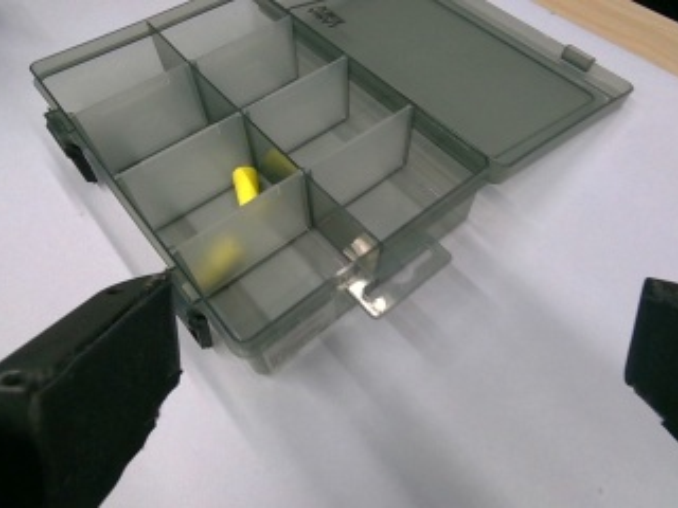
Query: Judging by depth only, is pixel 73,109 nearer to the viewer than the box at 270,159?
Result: no
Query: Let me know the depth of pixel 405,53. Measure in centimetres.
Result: Close to 29.6cm.
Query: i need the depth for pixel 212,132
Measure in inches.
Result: Depth: 8.3in.
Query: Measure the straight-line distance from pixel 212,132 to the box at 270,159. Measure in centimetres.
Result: Straight line: 2.8cm.
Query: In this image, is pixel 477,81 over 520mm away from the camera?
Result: no
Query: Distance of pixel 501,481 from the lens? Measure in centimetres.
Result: 17.0cm, roughly.
